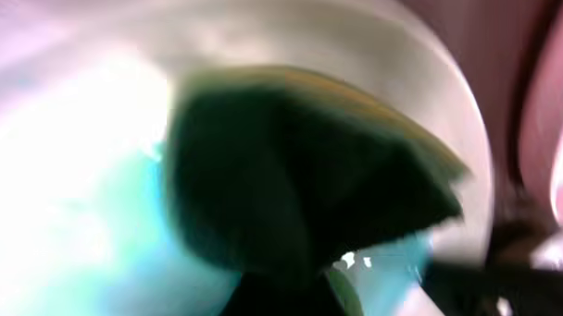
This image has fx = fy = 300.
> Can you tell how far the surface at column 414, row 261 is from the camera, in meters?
0.130 meters.
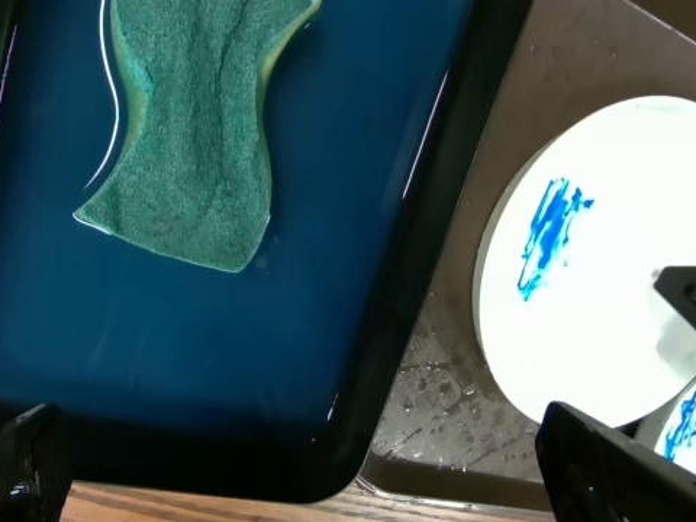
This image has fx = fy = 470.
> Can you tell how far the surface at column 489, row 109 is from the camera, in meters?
0.198 meters.
